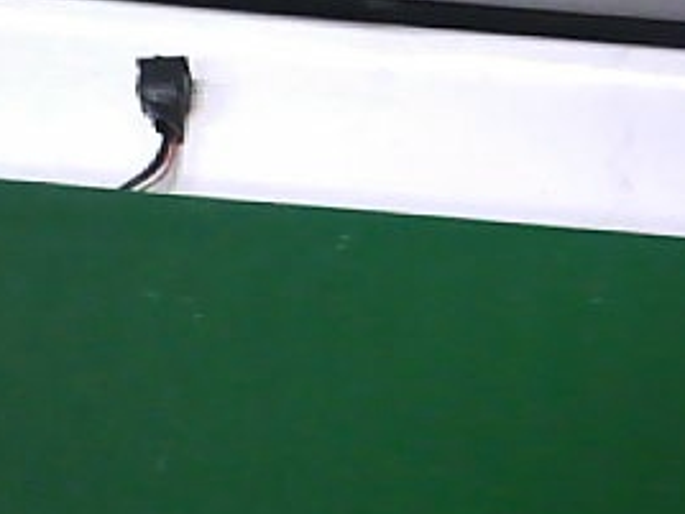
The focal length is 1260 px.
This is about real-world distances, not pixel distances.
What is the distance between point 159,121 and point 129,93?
0.102ft

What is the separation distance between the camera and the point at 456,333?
36.5 centimetres

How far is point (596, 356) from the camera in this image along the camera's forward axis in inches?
14.00

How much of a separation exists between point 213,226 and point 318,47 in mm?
180

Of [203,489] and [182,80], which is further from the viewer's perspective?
[182,80]

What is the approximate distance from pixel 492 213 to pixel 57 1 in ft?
0.768

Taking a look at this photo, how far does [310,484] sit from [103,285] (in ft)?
0.315

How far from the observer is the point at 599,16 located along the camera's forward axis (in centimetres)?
55.1

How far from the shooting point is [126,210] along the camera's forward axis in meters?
0.406

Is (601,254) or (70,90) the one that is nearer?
(601,254)

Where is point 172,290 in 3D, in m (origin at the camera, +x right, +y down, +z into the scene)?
(-0.051, 0.010, 0.384)

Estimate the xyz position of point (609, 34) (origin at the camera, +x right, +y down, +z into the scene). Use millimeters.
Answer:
(120, -100, 561)

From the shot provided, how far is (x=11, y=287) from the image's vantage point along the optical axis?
39.1 cm

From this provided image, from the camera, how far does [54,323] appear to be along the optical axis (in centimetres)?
38.0

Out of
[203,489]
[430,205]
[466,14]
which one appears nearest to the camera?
[203,489]

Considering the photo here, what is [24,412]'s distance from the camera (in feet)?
1.183

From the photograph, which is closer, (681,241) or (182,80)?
(681,241)

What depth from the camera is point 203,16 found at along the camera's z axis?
575 millimetres

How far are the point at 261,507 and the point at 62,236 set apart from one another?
0.119 m

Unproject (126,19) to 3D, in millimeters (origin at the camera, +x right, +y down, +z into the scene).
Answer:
(-95, -106, 578)

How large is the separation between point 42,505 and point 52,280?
0.078m

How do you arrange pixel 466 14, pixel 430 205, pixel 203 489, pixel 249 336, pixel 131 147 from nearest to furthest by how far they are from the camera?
pixel 203 489 → pixel 249 336 → pixel 430 205 → pixel 131 147 → pixel 466 14

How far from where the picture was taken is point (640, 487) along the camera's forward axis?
1.075 feet
